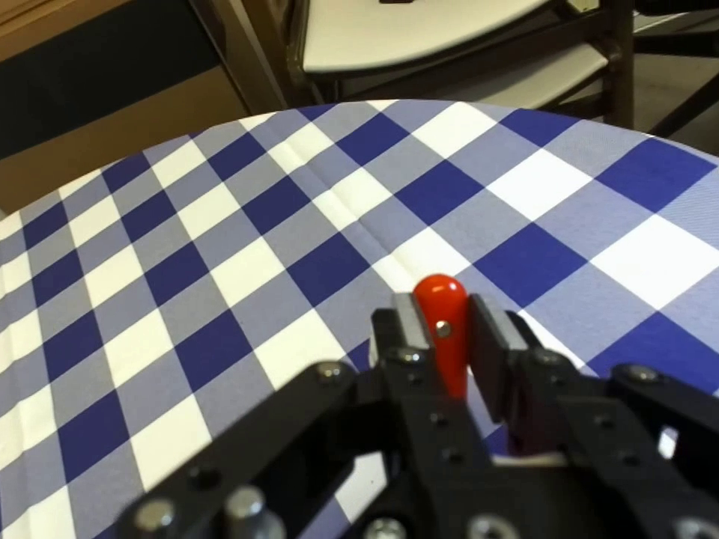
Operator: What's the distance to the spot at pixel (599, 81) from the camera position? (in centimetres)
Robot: I'd say 90.8cm.
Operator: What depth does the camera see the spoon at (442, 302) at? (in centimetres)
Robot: The camera is 16.4cm from the spoon at (442, 302).
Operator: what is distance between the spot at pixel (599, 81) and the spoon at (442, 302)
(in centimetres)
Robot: 88.7cm or so.
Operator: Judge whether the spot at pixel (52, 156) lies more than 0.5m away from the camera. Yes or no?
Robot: Yes.
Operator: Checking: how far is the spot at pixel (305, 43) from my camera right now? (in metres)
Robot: About 0.855m.
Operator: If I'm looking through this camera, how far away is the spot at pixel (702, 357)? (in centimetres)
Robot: 24.7cm or so.
